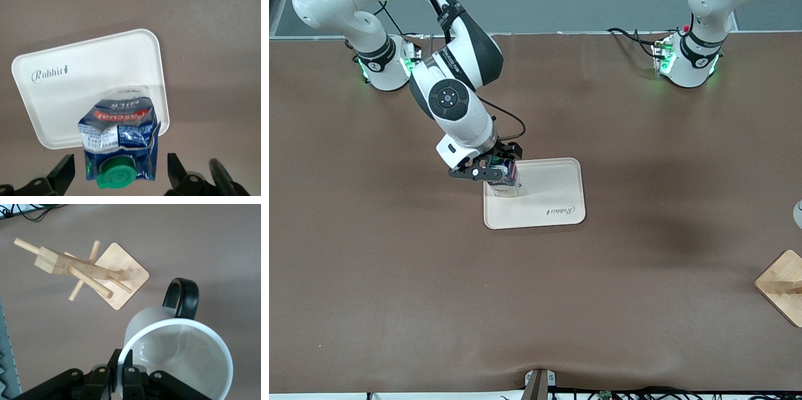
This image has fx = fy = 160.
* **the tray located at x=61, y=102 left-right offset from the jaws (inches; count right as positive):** -6
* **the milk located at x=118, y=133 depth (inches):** 5
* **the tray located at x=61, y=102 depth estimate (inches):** 14
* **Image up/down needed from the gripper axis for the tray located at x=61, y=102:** up
